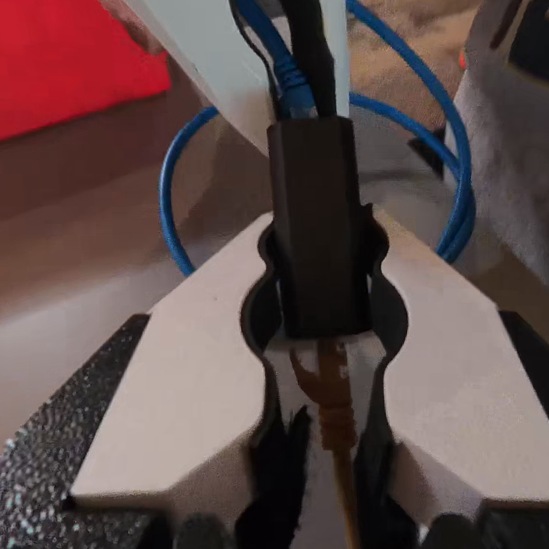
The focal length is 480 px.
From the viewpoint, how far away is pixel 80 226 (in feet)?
0.92

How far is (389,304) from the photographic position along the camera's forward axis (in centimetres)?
9.9

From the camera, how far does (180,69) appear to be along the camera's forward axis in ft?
1.21

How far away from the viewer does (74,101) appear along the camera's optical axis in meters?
0.32

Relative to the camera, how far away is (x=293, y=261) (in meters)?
0.11

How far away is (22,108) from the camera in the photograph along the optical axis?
31.2 centimetres

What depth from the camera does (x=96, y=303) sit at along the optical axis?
24.6cm

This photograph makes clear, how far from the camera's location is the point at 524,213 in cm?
23.4

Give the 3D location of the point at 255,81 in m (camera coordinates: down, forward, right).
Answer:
(-0.050, 0.125, -0.004)

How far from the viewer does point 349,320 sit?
107 millimetres
